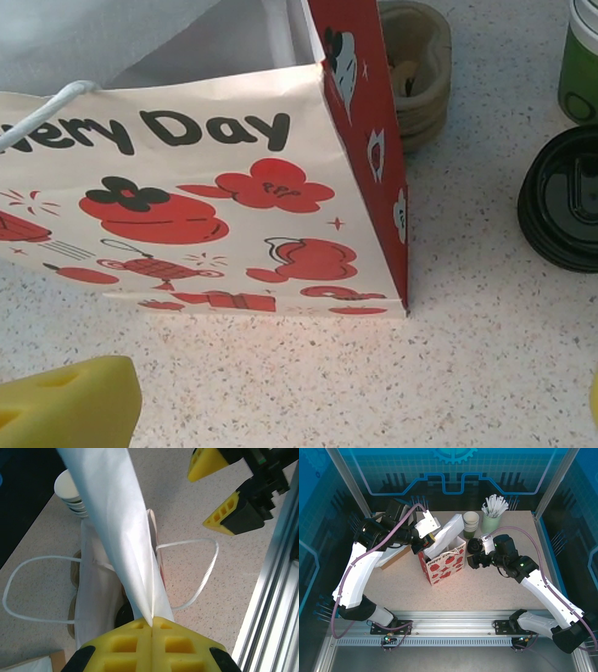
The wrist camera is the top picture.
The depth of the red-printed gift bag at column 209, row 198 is 0.174 m.
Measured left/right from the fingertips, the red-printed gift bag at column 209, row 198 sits 0.056 m to the left.
